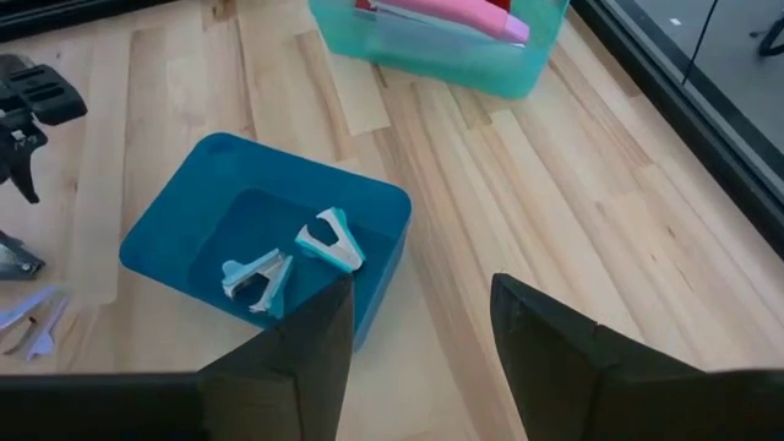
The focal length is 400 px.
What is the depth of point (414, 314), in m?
0.31
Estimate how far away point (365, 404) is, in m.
0.28
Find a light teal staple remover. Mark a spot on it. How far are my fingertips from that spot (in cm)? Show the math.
Where the fingertips would meet: pixel (427, 290), depth ≈ 10.9 cm
Light teal staple remover: pixel (344, 255), depth ≈ 31.9 cm
Ahead = object depth - fingertip depth = 31.9 - 10.9 = 21.0 cm
Right of the fingertips ≈ -4.6 cm
Down from the fingertips ≈ 0.8 cm
Straight-line distance = sqrt(ahead^2 + right^2 + down^2) = sqrt(21.0^2 + (-4.6)^2 + 0.8^2) = 21.5 cm
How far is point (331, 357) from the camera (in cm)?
7.5
